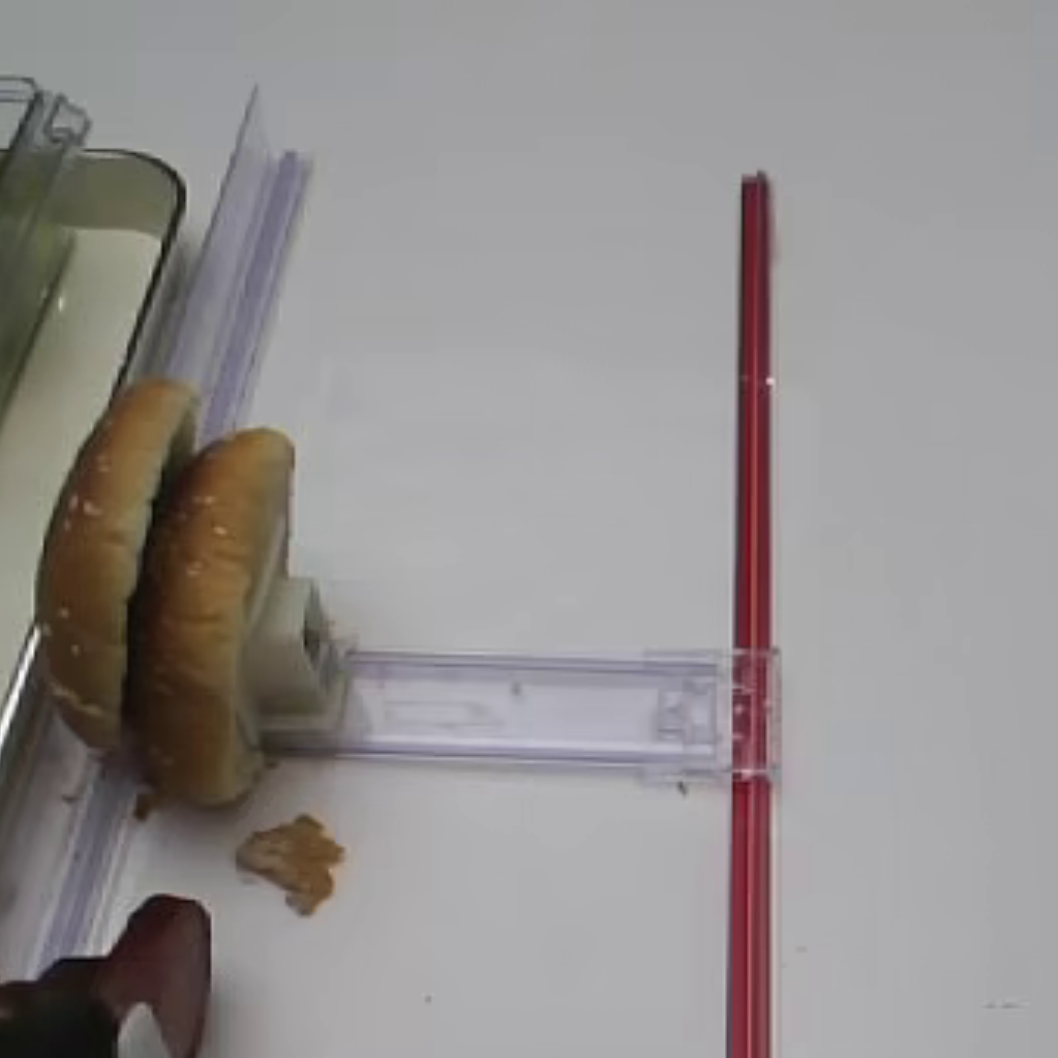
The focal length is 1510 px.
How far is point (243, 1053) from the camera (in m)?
0.348
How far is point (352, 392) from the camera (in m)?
0.472
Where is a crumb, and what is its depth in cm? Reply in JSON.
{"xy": [293, 854], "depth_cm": 37.7}
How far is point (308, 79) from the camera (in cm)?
56.8
